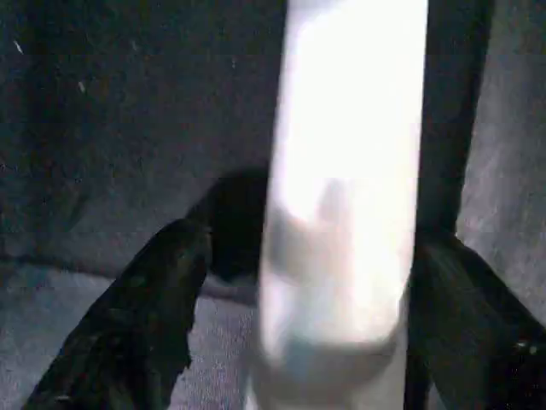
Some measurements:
In three-dimensional space, how far apart are the leg located at (341, 171) and the surface at (286, 328)? In m, please.
0.039 meters.
What's the camera's distance to the surface at (321, 315)? In m, please.
0.076 meters.
What's the z-distance of the leg located at (341, 171) from the camera? In m, please.
0.080 meters.
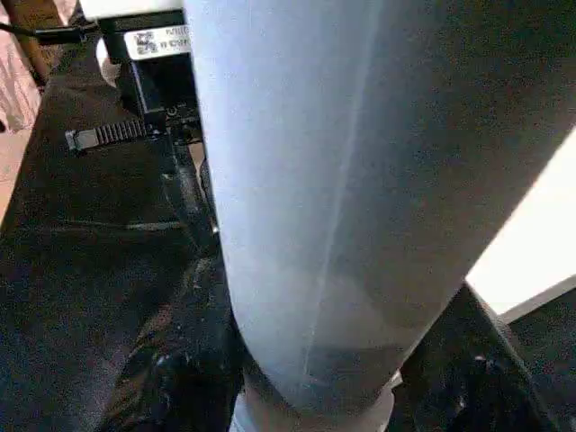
In three-dimensional space, how far apart are the surface at (526, 324) and the surface at (520, 309)? In m, please.
0.009 meters.
What's the camera's distance to the surface at (526, 324)? In m, please.
0.209 meters.
What's the z-distance of the surface at (105, 389) from the camera? In m, please.
0.166 meters.
